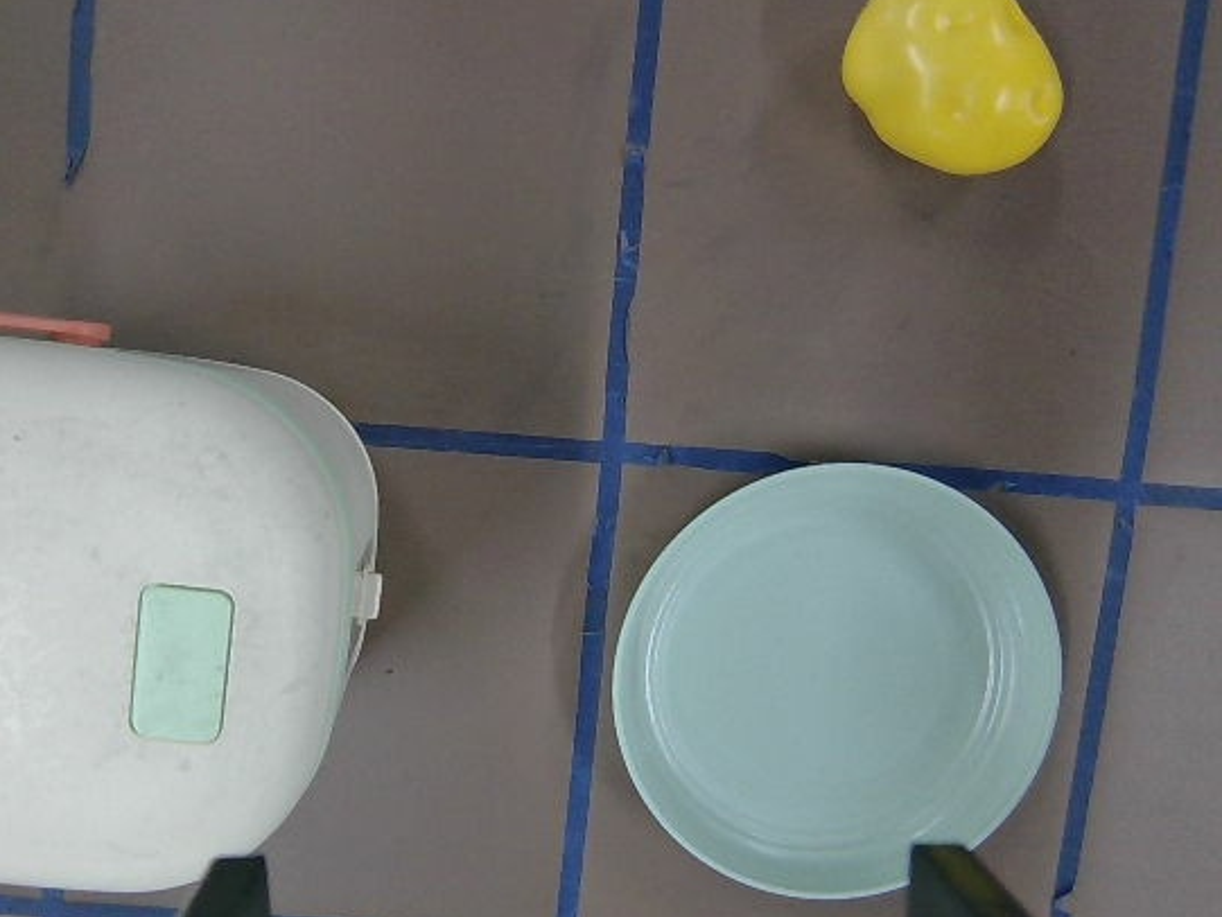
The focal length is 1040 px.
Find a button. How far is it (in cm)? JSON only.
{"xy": [186, 622], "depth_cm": 29.3}
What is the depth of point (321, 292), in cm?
46.7
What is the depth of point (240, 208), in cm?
46.2
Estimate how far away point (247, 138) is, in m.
0.459
